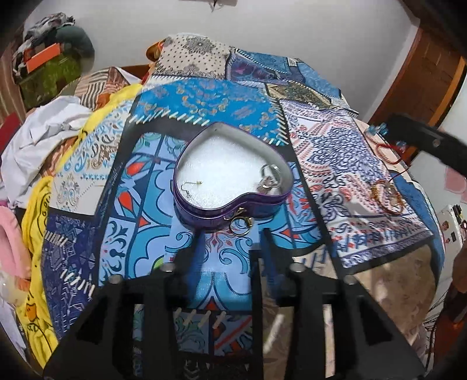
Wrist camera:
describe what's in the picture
A dark gripper reaches over a blue patterned patchwork cover with an open purple-rimmed container with a white interior, small shiny items and piled fabrics at the left.
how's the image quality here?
mostly sharp, gripper blurry in the foreground
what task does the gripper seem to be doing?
handling small items around an open container
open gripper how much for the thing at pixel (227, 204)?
9.3 cm.
